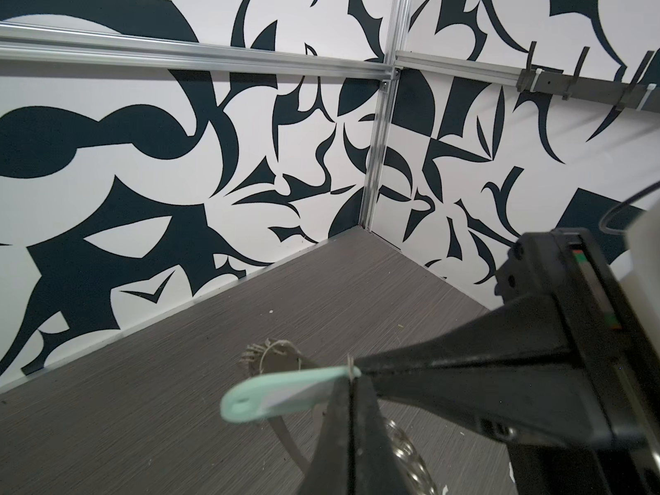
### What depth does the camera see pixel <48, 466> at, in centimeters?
The camera is 36.9 cm from pixel <48, 466>.

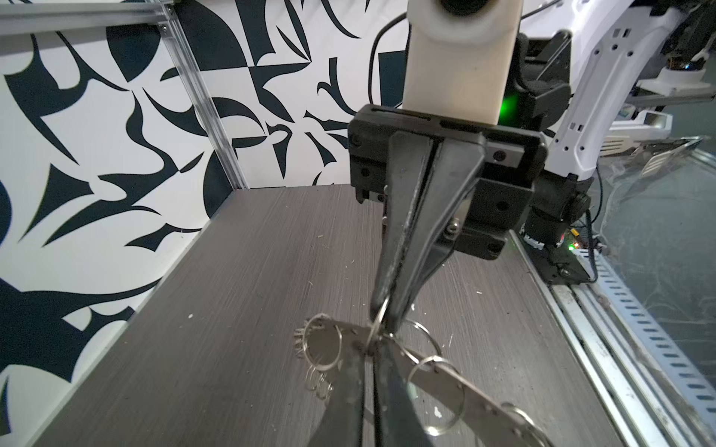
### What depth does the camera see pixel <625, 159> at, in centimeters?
The camera is 66.5 cm from pixel <625, 159>.

